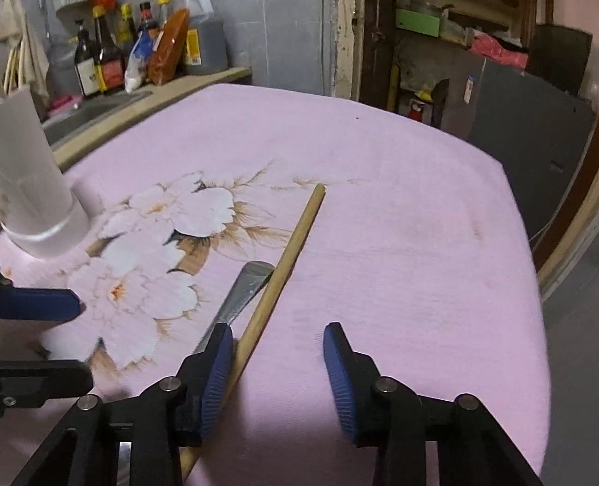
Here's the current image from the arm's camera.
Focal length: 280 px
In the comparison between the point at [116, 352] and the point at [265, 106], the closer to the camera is the point at [116, 352].
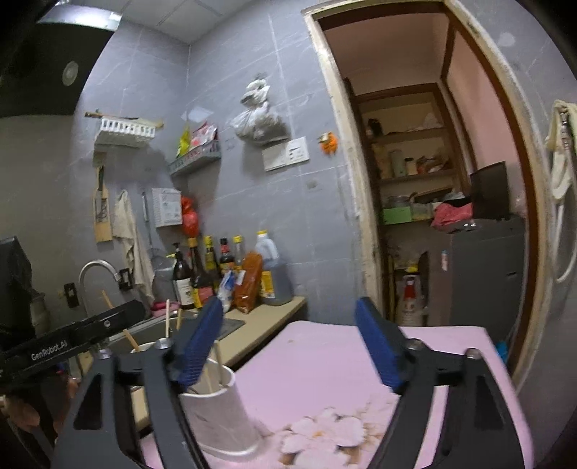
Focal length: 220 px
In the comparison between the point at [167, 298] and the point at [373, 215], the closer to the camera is the point at [373, 215].
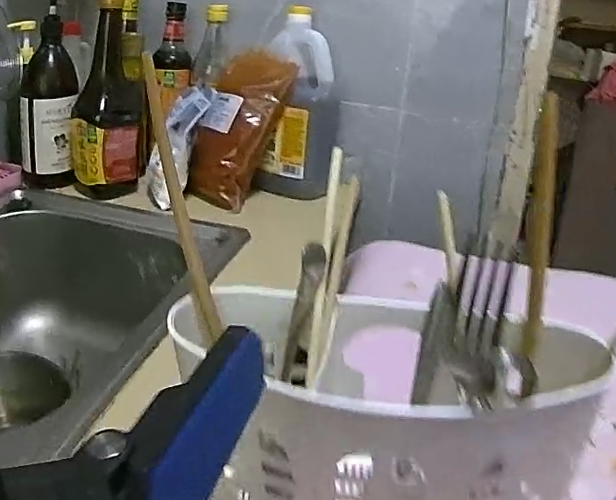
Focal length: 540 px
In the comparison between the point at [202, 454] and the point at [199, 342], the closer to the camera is the point at [202, 454].
